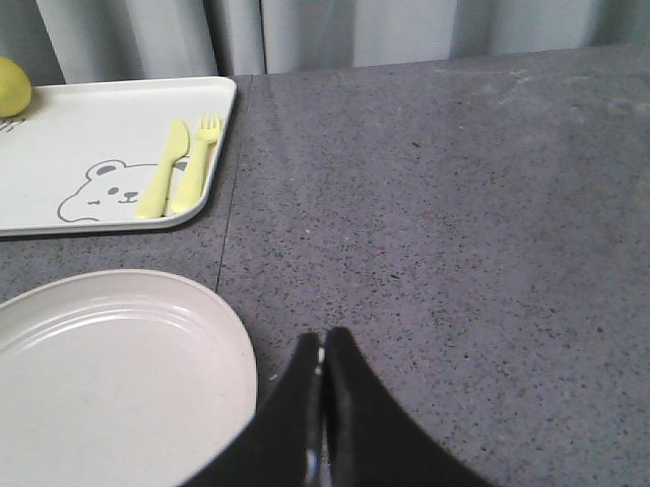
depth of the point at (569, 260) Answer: ~0.350 metres
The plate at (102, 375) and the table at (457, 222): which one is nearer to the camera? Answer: the plate
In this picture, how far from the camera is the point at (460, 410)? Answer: ~0.270 metres
